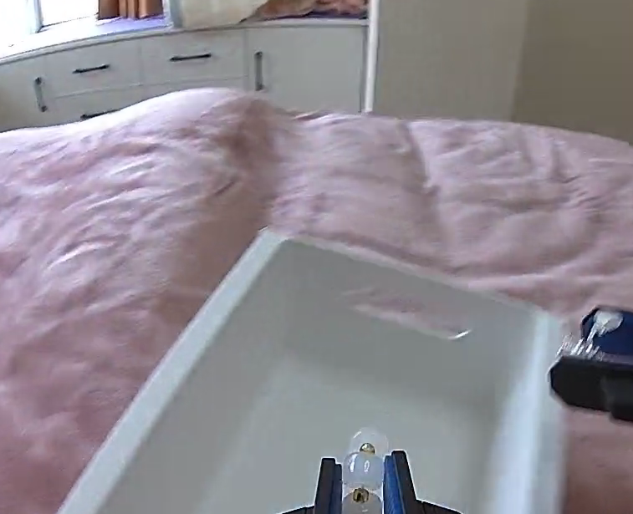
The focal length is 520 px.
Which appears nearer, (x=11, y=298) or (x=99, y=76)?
(x=11, y=298)

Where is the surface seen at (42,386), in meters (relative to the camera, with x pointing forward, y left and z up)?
(0.301, 0.185, -0.079)

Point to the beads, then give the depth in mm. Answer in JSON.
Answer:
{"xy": [361, 494], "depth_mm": 103}

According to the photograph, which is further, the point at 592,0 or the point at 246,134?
the point at 592,0

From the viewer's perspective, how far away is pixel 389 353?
1.064ft

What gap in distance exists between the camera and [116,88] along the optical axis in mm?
1598

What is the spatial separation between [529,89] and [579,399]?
1.365 meters

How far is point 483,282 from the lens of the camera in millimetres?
454

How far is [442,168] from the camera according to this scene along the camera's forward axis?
2.178ft

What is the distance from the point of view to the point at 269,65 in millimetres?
1555

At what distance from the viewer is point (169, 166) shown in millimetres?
529

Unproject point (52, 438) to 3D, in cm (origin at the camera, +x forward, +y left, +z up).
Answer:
(27.0, 16.4, -10.3)

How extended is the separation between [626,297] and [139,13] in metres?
1.947

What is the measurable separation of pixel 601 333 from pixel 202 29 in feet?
5.255

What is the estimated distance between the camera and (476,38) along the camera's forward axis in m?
1.180

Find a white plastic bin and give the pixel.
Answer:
(515, 401)

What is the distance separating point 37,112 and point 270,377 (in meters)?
1.745

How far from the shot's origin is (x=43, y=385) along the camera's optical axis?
0.302 metres

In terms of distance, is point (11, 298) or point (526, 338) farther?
point (11, 298)
